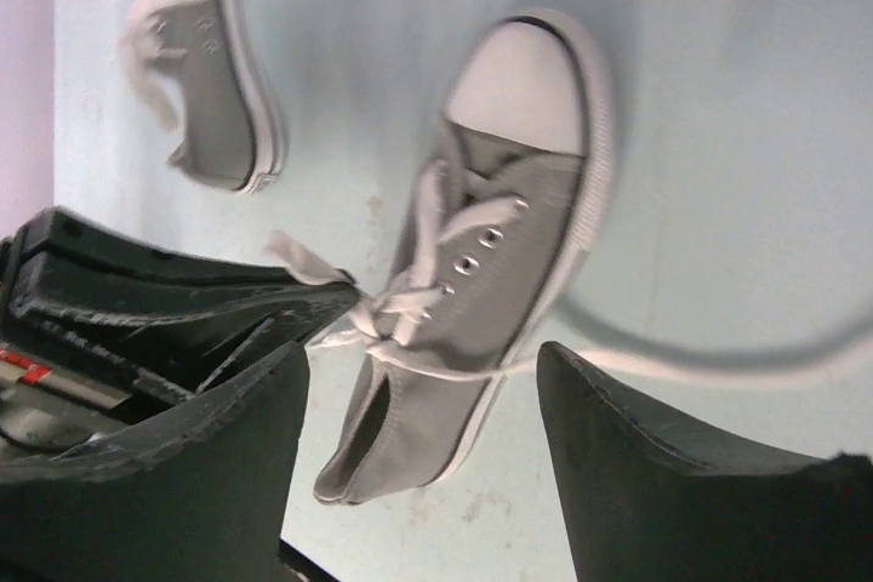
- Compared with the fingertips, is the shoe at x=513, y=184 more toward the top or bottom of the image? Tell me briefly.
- The shoe at x=513, y=184 is closer to the top edge than the fingertips.
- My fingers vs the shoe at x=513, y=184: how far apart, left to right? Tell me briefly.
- Best guess: 0.040 m right.
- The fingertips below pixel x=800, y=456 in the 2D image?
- No.
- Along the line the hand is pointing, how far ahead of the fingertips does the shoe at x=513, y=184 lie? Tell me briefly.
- About 0.096 m along the axis.
